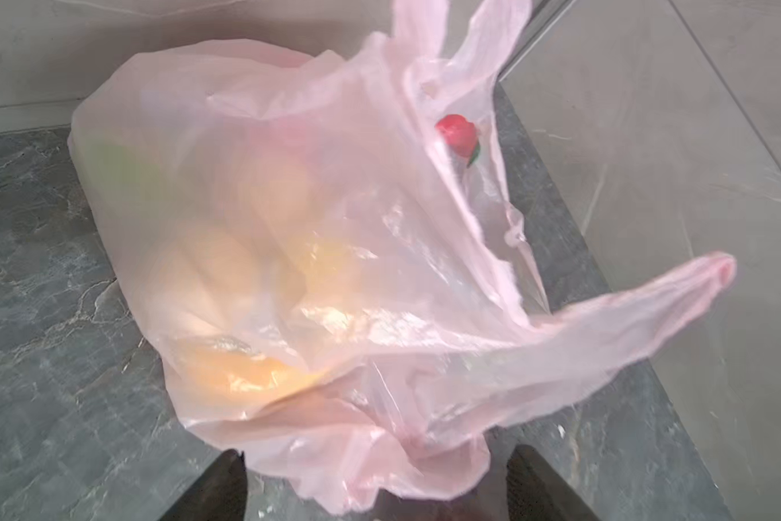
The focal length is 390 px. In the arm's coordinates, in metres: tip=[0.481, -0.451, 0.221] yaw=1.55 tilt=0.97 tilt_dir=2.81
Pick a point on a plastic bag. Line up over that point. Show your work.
Plastic bag: at (327, 268)
Going straight down, the gripper lands at: (257, 459)
Error right in the picture ≈ 0.006 m
Error up in the picture ≈ 0.079 m
Picture right, in the arm's axes = (cos(yaw), sin(yaw)) = (cos(1.55), sin(1.55)) = (0.021, 1.000)
Picture up, in the arm's axes = (-sin(yaw), cos(yaw)) = (-1.000, 0.021)
Move = error right × picture right + error up × picture up = 0.006 × (0.021, 1.000) + 0.079 × (-1.000, 0.021) = (-0.079, 0.008) m
Goal = tip + move = (0.481, -0.451) + (-0.079, 0.008) = (0.402, -0.443) m
Distance to move = √((-0.079)² + 0.008²) = 0.079 m
Already lined up (within 0.02 m)? 0.079 ≥ 0.02, so no
